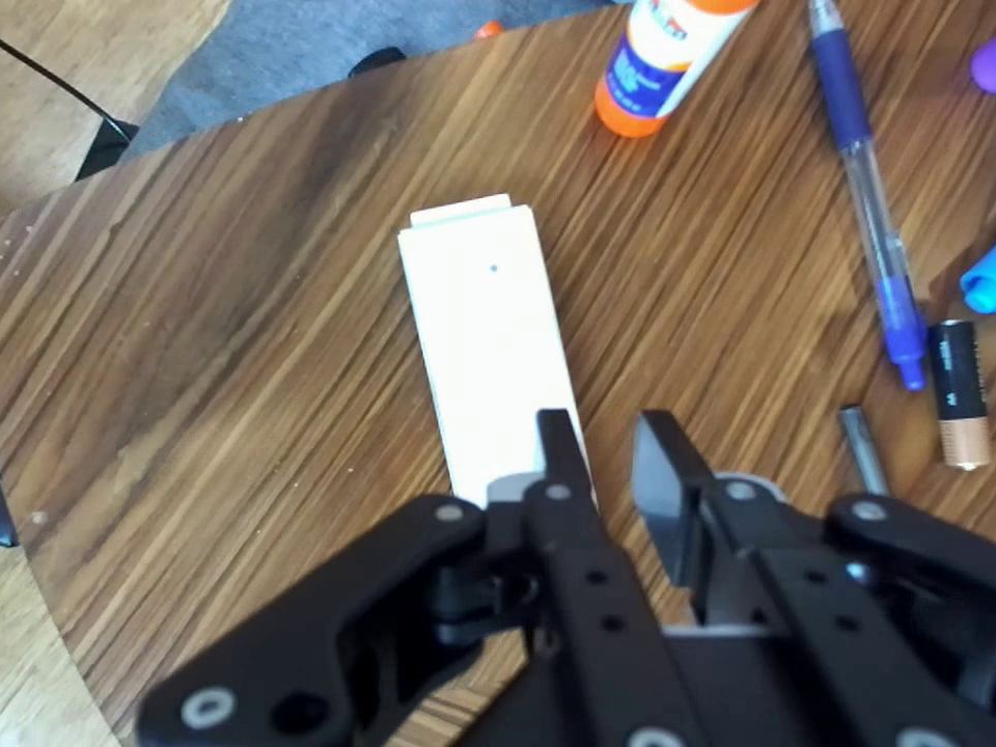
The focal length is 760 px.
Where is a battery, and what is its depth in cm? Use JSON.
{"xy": [955, 364], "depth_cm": 24.9}
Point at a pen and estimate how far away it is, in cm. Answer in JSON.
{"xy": [885, 255], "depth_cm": 25.6}
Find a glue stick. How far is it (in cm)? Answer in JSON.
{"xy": [678, 29], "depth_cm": 19.7}
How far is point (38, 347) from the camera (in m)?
0.249
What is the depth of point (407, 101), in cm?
25.9
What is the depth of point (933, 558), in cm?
10.8
